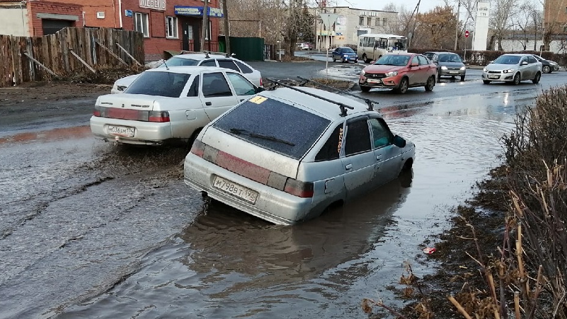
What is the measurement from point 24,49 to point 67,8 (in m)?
8.55

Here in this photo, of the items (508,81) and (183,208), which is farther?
(508,81)

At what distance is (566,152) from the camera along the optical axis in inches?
186

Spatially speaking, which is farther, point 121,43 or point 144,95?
point 121,43

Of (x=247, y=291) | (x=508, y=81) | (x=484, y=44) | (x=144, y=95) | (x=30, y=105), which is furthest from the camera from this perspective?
(x=484, y=44)

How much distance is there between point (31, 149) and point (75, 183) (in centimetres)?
259

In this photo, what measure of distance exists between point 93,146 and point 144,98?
66.6 inches

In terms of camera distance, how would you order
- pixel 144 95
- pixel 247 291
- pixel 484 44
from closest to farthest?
pixel 247 291 < pixel 144 95 < pixel 484 44

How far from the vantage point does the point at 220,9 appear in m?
42.9

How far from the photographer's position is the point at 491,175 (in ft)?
28.5

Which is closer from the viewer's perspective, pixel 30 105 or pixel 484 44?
pixel 30 105

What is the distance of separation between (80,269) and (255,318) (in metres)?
1.79

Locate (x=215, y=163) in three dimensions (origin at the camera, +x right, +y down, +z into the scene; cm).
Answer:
(-80, 5, 628)

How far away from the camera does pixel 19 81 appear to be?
19.7 metres

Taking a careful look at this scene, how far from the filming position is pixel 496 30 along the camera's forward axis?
71127 millimetres

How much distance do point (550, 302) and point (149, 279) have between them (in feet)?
10.7

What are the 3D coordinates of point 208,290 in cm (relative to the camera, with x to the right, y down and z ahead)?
(-65, 114, 470)

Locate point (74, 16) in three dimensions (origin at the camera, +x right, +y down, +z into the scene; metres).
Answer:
(-10.91, -7.51, 28.24)

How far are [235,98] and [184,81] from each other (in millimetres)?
1147

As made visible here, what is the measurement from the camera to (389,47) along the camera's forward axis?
4968 cm

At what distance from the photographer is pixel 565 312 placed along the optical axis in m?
2.70

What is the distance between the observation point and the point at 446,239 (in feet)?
19.7

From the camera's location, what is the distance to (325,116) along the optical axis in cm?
640
